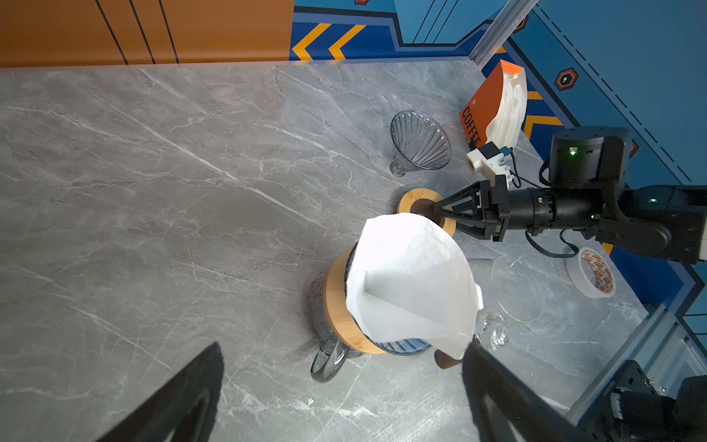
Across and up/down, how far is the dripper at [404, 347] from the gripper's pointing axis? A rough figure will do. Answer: Right 4 centimeters, down 7 centimeters
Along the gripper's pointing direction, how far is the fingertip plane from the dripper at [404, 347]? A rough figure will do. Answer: 6 centimeters
